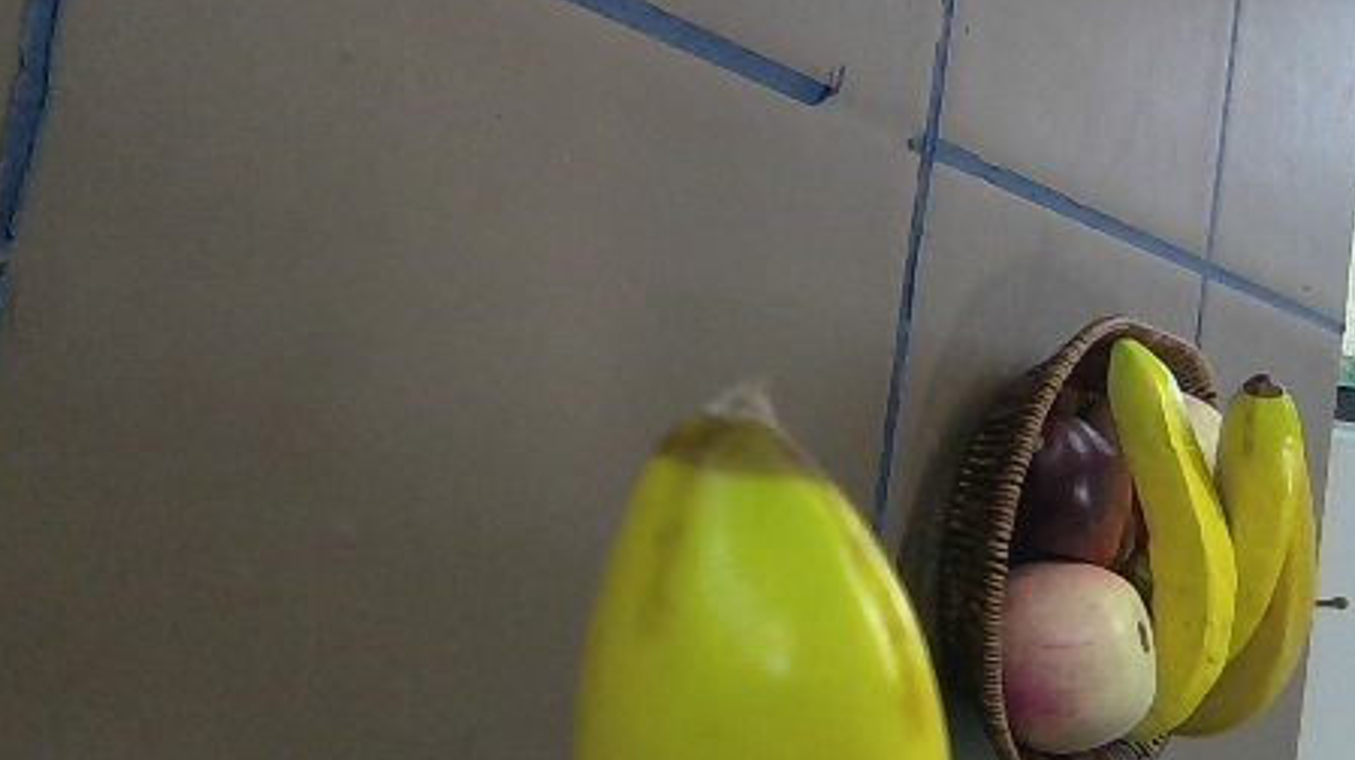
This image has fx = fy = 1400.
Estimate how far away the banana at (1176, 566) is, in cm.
63.9
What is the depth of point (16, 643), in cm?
29.8
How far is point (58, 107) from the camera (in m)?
0.298
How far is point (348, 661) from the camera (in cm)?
36.9
